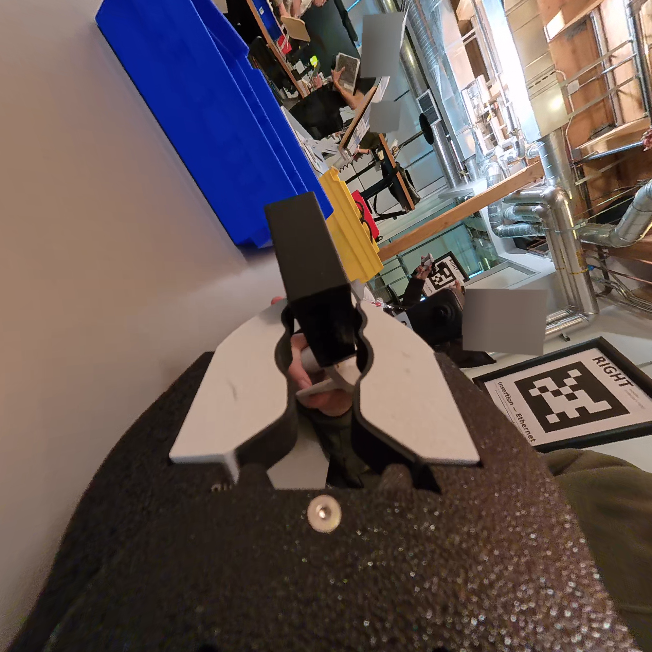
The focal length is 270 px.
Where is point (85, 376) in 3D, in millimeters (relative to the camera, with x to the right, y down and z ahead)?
(-129, 27, 147)

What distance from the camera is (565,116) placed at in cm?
276.3

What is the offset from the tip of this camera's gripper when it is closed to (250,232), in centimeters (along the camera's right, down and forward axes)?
(-9.1, -10.1, 18.5)

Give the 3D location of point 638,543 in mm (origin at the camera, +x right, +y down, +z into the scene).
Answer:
(293, 204, 256)

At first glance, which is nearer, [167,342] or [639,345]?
[167,342]

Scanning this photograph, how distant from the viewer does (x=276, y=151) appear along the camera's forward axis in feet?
1.545

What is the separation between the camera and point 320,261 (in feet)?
0.340

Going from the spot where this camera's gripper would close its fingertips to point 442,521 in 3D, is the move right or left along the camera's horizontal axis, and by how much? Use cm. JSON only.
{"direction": "right", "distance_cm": 2.1}

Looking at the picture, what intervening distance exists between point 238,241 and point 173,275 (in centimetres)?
12.4

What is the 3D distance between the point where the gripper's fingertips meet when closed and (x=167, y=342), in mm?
130

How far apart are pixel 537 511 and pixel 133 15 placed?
47.4cm

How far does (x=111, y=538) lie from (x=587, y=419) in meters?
0.815

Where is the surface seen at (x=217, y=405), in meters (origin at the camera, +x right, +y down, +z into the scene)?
(-0.029, 0.022, 0.074)

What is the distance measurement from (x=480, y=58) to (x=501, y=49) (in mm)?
2031

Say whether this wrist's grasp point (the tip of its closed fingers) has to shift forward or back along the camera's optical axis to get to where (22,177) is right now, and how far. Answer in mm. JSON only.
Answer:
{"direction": "forward", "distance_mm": 19}

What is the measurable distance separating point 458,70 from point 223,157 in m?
6.144

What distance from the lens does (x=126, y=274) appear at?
0.194m

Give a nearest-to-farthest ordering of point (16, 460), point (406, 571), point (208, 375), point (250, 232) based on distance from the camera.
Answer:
point (406, 571) < point (208, 375) < point (16, 460) < point (250, 232)

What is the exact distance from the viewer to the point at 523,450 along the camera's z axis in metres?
0.063

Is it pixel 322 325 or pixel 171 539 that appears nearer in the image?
pixel 171 539

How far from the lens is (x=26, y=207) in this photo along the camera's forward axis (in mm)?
157

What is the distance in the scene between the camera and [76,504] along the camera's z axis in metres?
0.123

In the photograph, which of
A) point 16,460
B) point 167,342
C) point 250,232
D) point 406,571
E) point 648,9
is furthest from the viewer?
point 648,9

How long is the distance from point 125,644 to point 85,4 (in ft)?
1.669

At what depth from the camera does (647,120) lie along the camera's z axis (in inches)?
97.93

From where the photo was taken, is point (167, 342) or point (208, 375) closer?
point (208, 375)

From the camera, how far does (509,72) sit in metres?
2.820
